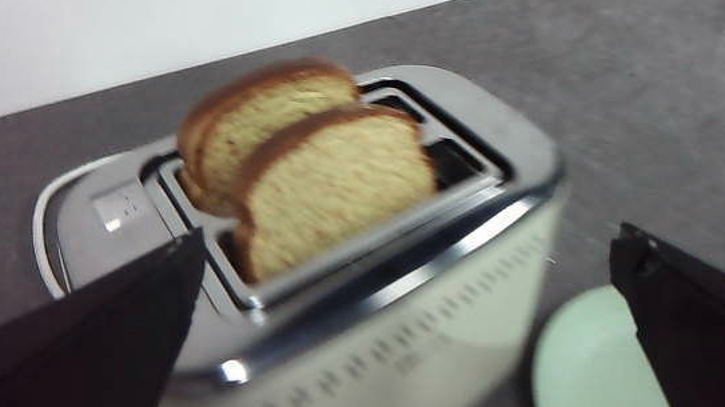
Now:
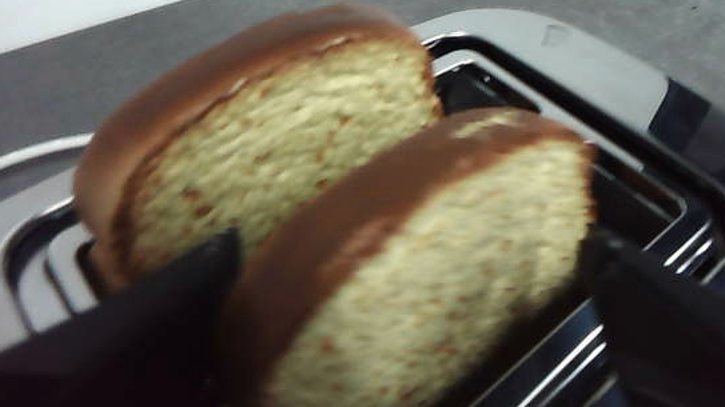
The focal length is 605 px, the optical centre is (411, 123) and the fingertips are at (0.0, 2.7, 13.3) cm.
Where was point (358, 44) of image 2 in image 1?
[315, 76]
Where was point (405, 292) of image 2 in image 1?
[314, 174]
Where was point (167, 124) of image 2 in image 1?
[221, 105]
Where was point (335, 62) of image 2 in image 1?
[303, 83]
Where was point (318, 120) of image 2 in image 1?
[293, 113]
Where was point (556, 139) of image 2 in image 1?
[393, 116]
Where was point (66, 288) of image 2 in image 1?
[169, 186]
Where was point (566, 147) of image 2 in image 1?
[402, 122]
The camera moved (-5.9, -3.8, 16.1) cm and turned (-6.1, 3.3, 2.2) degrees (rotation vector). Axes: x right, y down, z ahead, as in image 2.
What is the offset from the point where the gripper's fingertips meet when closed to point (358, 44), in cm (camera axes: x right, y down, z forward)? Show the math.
In image 1: (315, 76)
Lens distortion: small
Corrected for the turn = (315, 76) rotated by (6.1, -3.3, -2.2) degrees = (274, 14)
Parallax in x = 274 - 358 = -84 px
Pixels from centre = 274 - 411 = -137 px
Depth = (focal length × move right - pixels from centre × move ahead) / parallax = (605 × (-5.9) - (-137) × 16.1) / (-84) = (-3569.5 - (-2205.7)) / (-84) = -1363.8 / (-84) = 16.2 cm
Right of the camera = (x - centre x) × depth / focal length = (358 - 411) × 16.2 / 605 = -1.4 cm
Down from the camera = (y - centre y) × depth / focal length = (44 - 123) × 16.2 / 605 = -2.1 cm
Offset = (right, down, depth) - fingertips = (-1.4, -2.1, 16.2) - (0.0, 2.7, 13.3) = (-1.4, -4.8, 2.9) cm
Between the fingers? no
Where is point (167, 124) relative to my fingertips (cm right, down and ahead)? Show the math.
In image 1: (221, 105)
Lens distortion: small
Corrected for the turn = (221, 105) rotated by (6.1, -3.3, -2.2) degrees = (178, 47)
Parallax in y = 47 - 124 = -77 px
Pixels from centre = 47 - 123 = -76 px
Depth = (focal length × move down - pixels from centre × move ahead) / parallax = (605 × (-3.8) - (-76) × 16.1) / (-77) = (-2299 - (-1223.6)) / (-77) = -1075.4 / (-77) = 14.0 cm
Right of the camera = (x - centre x) × depth / focal length = (167 - 411) × 14.0 / 605 = -5.6 cm
Down from the camera = (y - centre y) × depth / focal length = (124 - 123) × 14.0 / 605 = 0.0 cm
Offset = (right, down, depth) - fingertips = (-5.6, 0.0, 14.0) - (0.0, 2.7, 13.3) = (-5.6, -2.7, 0.7) cm
Between the fingers? no
